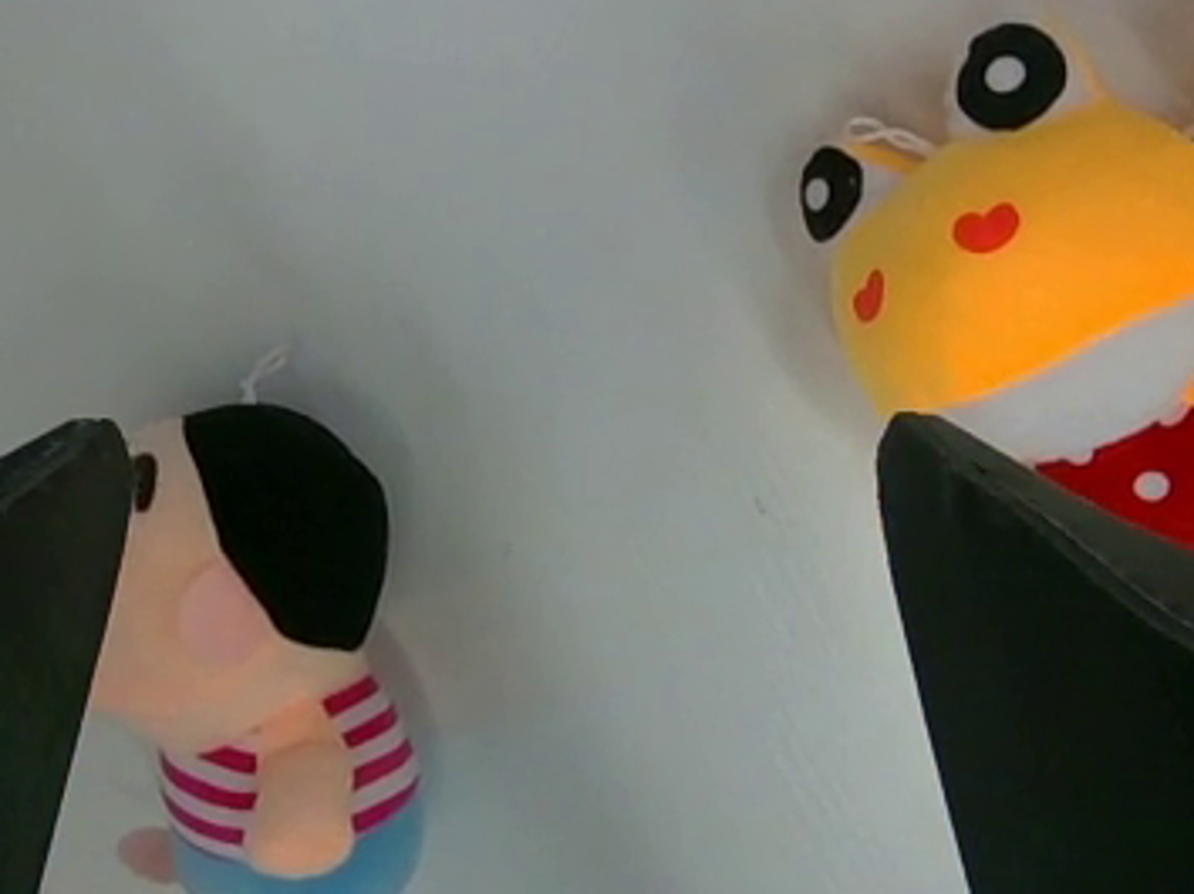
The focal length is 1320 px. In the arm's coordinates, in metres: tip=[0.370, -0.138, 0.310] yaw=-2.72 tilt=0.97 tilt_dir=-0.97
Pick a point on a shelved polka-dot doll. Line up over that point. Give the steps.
Shelved polka-dot doll: at (1037, 271)
Going straight down, the gripper lands at: (735, 406)
Offset right in the picture ≈ 0.082 m
Offset up in the picture ≈ 0.034 m
Picture right, in the arm's axes = (cos(yaw), sin(yaw)) = (cos(-2.72), sin(-2.72)) = (-0.912, -0.409)
Picture up, in the arm's axes = (-sin(yaw), cos(yaw)) = (0.409, -0.912)
Move = offset right × picture right + offset up × picture up = 0.082 × (-0.912, -0.409) + 0.034 × (0.409, -0.912) = (-0.061, -0.065) m
Target = tip + move = (0.370, -0.138) + (-0.061, -0.065) = (0.309, -0.203) m
Distance to move = √((-0.061)² + (-0.065)²) = 0.089 m
Lined up before moving (within 0.02 m)? 0.089 ≥ 0.02, so no
